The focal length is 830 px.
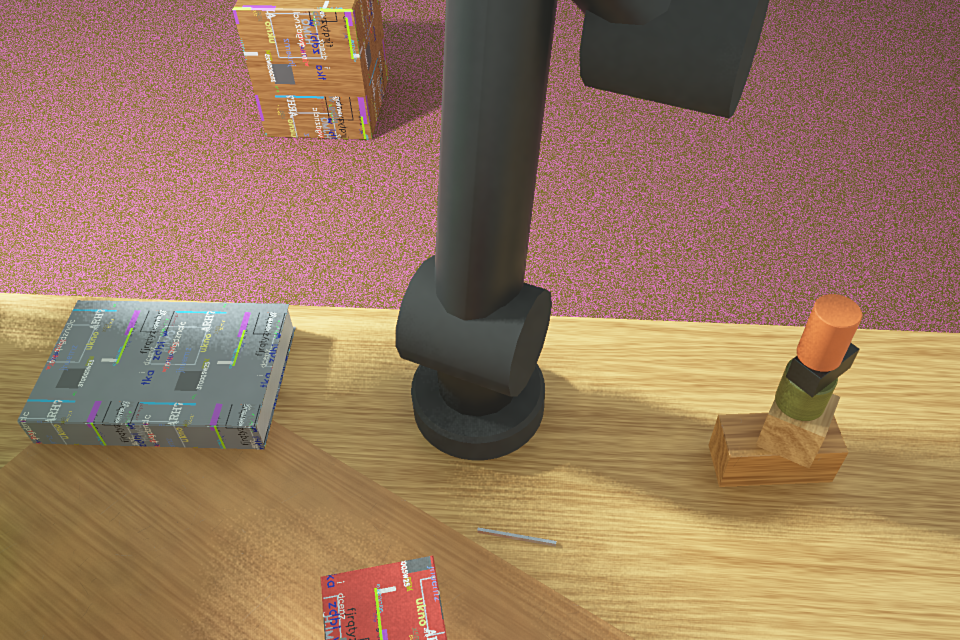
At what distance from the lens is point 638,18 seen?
0.510 meters

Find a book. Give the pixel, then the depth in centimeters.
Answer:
[162,375], 76.5 centimeters

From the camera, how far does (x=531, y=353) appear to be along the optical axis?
2.255ft

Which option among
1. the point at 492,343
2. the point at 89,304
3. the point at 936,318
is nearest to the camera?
the point at 492,343

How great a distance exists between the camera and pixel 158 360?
777 mm

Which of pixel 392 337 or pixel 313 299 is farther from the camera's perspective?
pixel 313 299

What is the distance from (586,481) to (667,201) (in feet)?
4.967

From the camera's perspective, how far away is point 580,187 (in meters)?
2.163

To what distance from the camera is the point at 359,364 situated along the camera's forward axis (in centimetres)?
81.4

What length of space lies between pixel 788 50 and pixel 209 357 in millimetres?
2332

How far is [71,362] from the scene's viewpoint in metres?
0.778

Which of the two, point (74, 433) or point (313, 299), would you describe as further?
point (313, 299)

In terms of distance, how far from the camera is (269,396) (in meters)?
0.769

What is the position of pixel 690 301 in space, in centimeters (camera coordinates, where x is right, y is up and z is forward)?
(47.6, 4.2, 188.6)

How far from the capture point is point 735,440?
688 millimetres

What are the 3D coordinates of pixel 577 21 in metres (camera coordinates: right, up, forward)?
(0.319, 0.976, 2.725)

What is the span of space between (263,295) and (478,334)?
138.5cm

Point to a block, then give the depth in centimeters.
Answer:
[762, 463], 68.7 centimeters

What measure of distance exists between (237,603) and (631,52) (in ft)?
1.646
